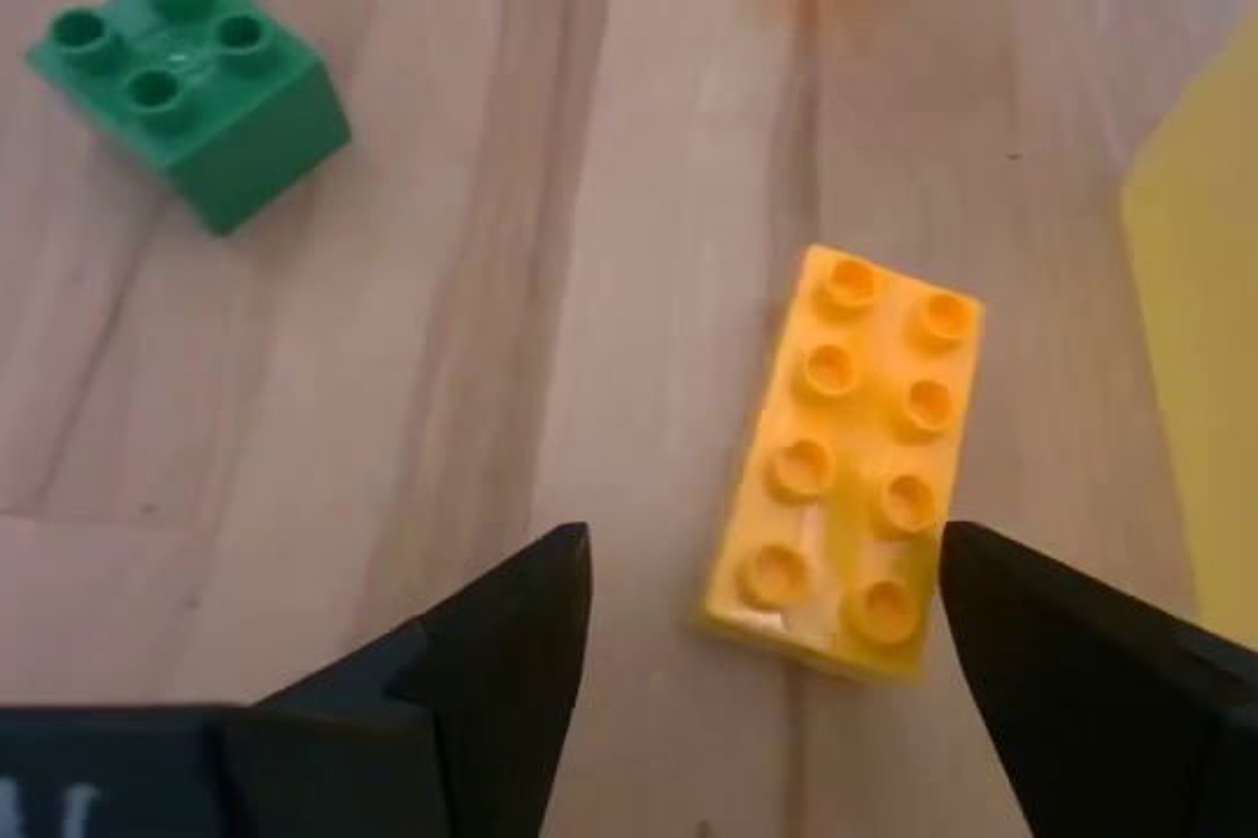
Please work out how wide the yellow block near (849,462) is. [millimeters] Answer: Roughly 30 mm.
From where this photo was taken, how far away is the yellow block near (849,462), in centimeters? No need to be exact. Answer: The depth is 11 cm.
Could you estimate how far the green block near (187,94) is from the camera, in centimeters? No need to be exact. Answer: About 11 cm.
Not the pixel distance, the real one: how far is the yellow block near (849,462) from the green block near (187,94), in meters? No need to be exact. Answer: Roughly 0.11 m in a straight line.
